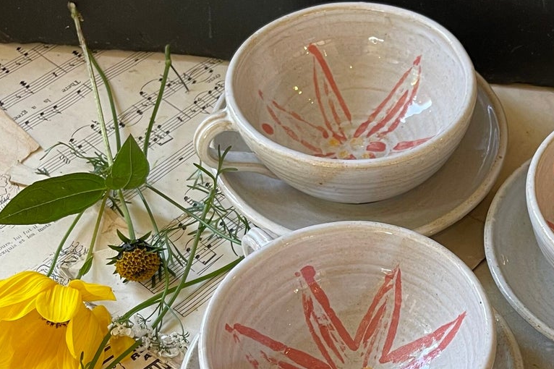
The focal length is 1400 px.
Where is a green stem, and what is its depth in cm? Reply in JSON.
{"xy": [92, 79], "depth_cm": 70.2}
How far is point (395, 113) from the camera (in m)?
0.67
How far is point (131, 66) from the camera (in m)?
0.71
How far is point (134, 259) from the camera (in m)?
0.61
